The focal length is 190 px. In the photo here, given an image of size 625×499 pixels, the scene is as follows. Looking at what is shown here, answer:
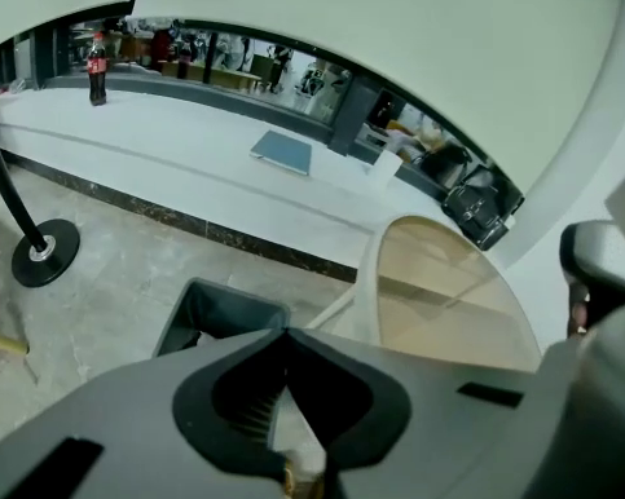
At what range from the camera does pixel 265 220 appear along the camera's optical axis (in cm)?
58.7

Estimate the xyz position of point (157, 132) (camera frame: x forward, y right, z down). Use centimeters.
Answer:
(36.6, -40.4, -31.0)

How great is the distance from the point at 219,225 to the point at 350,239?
1.443 ft

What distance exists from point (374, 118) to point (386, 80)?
12.831ft

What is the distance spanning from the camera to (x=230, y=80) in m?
1.162

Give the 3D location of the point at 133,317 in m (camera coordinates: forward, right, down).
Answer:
(0.398, -0.484, 0.201)

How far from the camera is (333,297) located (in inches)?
29.41

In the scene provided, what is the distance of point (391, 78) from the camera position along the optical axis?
42.5 cm

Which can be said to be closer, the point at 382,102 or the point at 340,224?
the point at 340,224

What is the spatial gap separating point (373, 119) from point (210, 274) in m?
4.334

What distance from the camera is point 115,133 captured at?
0.341 m

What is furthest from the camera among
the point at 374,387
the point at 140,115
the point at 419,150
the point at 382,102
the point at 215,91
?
the point at 382,102

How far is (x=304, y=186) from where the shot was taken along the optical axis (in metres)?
0.482

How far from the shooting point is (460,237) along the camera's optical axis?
46.6 cm

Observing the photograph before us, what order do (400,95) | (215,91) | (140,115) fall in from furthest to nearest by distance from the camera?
(400,95)
(215,91)
(140,115)

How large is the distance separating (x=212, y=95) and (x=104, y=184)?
530 millimetres

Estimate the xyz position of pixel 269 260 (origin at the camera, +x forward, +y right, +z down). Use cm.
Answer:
(72.0, -15.9, 4.3)

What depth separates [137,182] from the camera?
0.468m

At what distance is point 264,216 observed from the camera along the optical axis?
1.894 ft

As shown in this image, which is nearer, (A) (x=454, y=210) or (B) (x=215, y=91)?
(B) (x=215, y=91)

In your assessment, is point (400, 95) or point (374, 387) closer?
point (374, 387)

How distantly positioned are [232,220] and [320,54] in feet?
1.977

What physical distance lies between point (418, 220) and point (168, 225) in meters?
0.789
